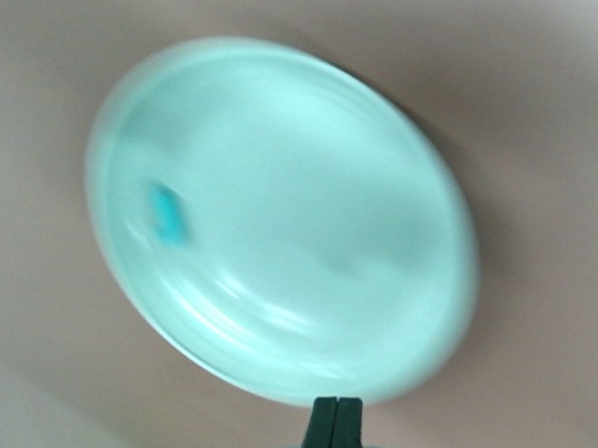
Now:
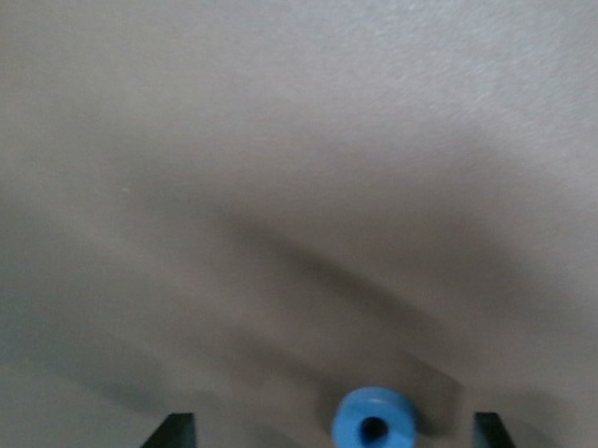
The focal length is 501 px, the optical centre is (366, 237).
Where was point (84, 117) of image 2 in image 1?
[555, 351]
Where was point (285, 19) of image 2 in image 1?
out of view
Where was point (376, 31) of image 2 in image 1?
out of view
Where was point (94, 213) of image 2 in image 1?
[546, 391]
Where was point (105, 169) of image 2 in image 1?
[559, 374]
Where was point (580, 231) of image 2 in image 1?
out of view
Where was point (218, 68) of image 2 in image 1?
out of view
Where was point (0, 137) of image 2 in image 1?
[501, 351]
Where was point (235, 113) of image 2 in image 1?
out of view
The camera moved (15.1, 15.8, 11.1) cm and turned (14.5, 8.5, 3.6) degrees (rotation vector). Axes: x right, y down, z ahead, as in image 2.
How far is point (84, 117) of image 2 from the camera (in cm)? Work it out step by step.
In image 1: (555, 351)
Lens distortion: small
Without the rotation = (555, 351) rotated by (-14.5, -8.5, -3.6) degrees = (498, 476)
Disparity in x = 498 - 84 = 414 px
Pixels from centre = 498 - 366 = 132 px
Depth = (focal length * move right - pixels from centre * move ahead) / disparity = (501 * 15.1 - 132 * 11.1) / 414 = (7565.1 - 1465.2) / 414 = 6099.9 / 414 = 14.7 cm
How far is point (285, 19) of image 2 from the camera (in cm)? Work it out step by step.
In image 1: out of view, so can't triangulate
Depth ~ 13.4 cm
